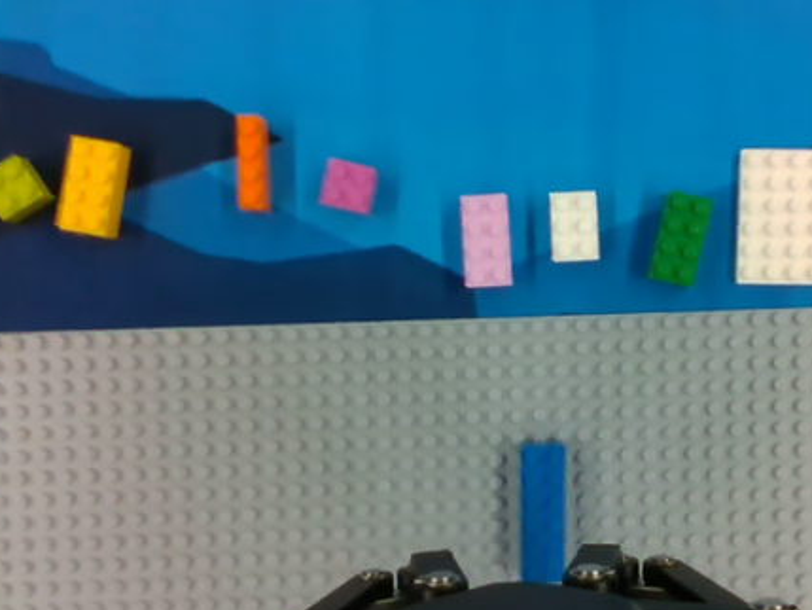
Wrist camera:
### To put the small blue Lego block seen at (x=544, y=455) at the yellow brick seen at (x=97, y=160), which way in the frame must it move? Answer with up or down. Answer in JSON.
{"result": "up"}

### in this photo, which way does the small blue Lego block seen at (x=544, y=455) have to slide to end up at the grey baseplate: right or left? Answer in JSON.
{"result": "left"}

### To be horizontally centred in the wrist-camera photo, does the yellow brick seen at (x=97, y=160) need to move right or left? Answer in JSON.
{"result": "right"}

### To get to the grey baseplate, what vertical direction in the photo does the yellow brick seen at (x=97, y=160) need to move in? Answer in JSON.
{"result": "down"}

